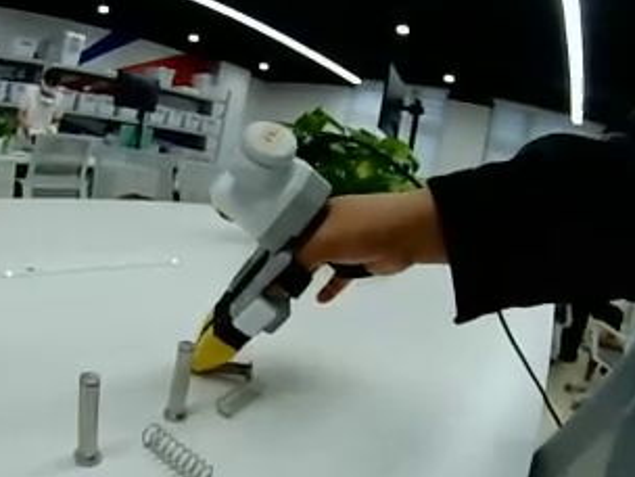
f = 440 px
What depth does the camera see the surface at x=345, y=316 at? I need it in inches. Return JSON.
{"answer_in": 24.9}
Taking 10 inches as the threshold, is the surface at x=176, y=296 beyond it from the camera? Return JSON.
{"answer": true}
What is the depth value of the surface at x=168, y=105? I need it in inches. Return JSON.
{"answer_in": 230.9}
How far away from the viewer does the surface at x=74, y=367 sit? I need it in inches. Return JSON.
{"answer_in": 12.0}
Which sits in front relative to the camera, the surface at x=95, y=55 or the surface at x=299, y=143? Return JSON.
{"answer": "surface at x=299, y=143"}
